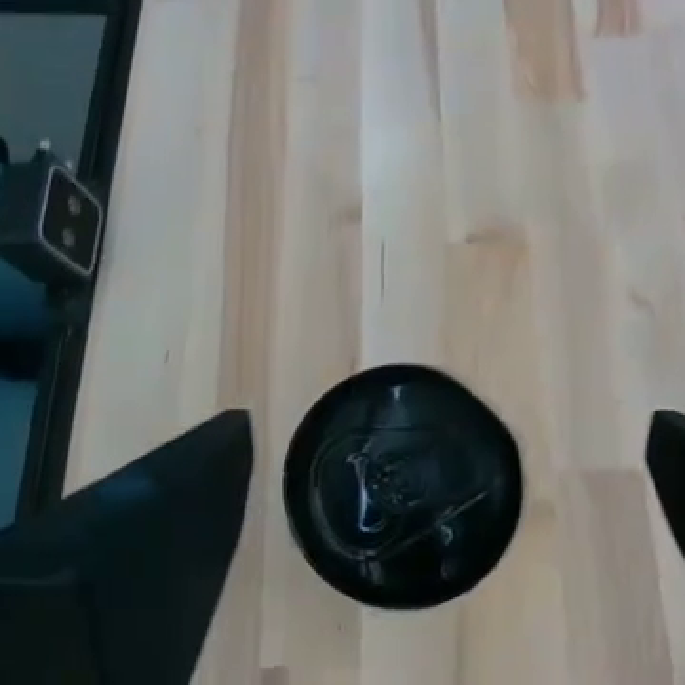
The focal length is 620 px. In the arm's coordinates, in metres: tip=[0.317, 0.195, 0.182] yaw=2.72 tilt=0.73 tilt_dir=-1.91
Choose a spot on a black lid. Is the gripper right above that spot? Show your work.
Black lid: pixel (400, 465)
Where the gripper would land: (465, 476)
Error right in the image ≈ -0.014 m
Error up in the image ≈ 0.002 m
Image right, in the arm's axes = (cos(yaw), sin(yaw)) = (cos(2.72), sin(2.72)) = (-0.912, 0.409)
Image up, in the arm's axes = (-sin(yaw), cos(yaw)) = (-0.409, -0.912)
Move = error right · image right + error up · image up = -0.014 · (-0.912, 0.409) + 0.002 · (-0.409, -0.912) = (0.012, -0.008) m
Goal = tip + move = (0.317, 0.195) + (0.012, -0.008) = (0.329, 0.187) m
Distance to move = √(0.012² + (-0.008)²) = 0.014 m
Lined up (within 0.02 m)? 0.014 < 0.02, so yes
